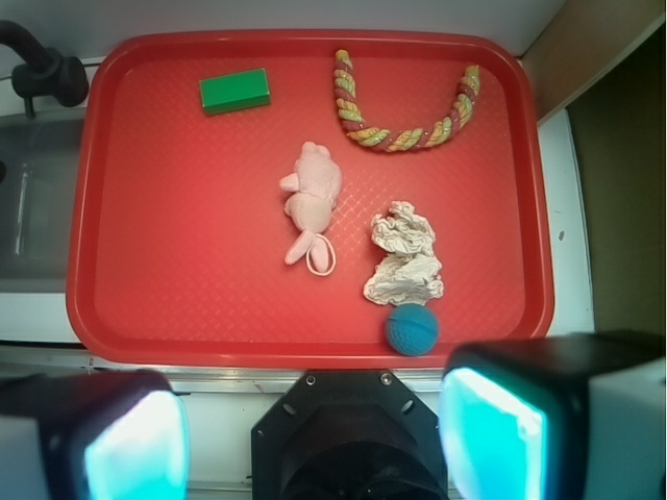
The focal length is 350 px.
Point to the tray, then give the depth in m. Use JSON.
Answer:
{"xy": [157, 260], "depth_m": 0.291}

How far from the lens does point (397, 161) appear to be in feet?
1.00

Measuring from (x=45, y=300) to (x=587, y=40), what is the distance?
49.9 centimetres

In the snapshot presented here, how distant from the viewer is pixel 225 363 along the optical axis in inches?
10.76

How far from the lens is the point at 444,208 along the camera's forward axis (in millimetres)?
303

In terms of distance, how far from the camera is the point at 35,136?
0.987ft

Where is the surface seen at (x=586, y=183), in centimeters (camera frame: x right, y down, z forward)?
(25.1, -6.7, 30.3)

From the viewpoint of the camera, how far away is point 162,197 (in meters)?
0.30

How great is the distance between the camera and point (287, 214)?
0.972 feet

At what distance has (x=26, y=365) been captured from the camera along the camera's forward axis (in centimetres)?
27.8

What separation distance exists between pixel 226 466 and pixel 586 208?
394 millimetres

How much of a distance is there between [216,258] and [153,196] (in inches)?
3.11

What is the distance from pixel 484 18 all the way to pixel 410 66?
0.253 ft

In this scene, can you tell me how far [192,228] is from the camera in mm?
295

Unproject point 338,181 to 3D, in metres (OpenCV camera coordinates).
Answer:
(0.017, -0.060, 0.280)

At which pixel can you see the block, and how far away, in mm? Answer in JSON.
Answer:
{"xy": [233, 90], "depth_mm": 301}
